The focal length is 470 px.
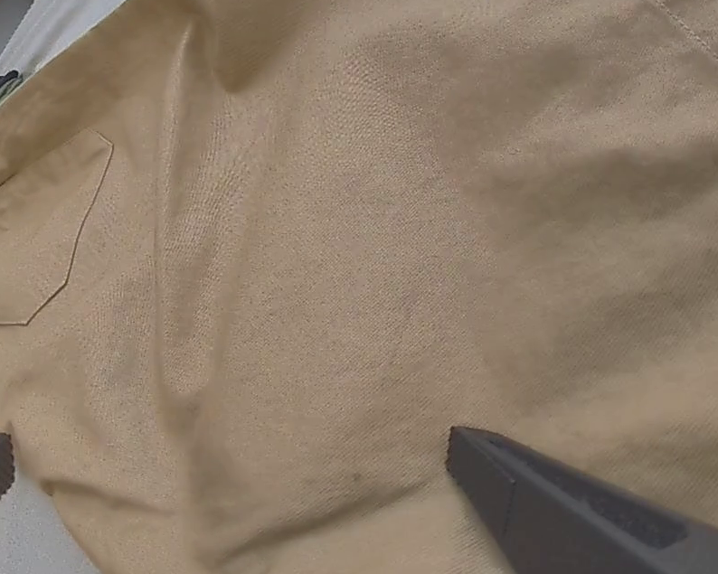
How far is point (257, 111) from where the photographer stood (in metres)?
0.176

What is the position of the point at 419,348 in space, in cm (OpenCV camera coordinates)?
(1.5, 1.5, 11.8)

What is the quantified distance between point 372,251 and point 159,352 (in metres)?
0.076

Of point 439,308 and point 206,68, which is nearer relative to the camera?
point 439,308

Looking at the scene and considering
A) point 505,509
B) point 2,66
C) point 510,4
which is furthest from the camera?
point 2,66

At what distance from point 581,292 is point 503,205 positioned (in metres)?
0.029

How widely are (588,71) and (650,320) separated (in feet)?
0.215

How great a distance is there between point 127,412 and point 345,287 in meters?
0.082

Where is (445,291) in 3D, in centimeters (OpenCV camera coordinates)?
(2.1, 0.1, 11.9)

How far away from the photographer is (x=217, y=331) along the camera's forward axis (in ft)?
0.460

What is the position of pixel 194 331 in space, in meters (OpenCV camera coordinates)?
(-0.051, 0.015, 0.142)

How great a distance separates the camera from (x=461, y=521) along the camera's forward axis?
0.325 ft

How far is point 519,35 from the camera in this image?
0.129 metres

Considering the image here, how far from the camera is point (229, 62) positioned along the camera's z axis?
17.9 centimetres

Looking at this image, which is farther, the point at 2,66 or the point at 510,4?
the point at 2,66

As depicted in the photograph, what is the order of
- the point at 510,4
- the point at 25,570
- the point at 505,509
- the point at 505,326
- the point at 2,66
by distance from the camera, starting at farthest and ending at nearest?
the point at 2,66, the point at 25,570, the point at 510,4, the point at 505,326, the point at 505,509

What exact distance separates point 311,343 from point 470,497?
5.8 centimetres

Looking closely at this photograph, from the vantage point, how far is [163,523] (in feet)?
0.379

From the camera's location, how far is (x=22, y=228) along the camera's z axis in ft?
0.755

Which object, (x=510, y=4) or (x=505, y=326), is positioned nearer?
(x=505, y=326)

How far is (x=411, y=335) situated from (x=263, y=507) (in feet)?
0.183

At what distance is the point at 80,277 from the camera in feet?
0.587

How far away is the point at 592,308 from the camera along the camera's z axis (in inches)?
3.95
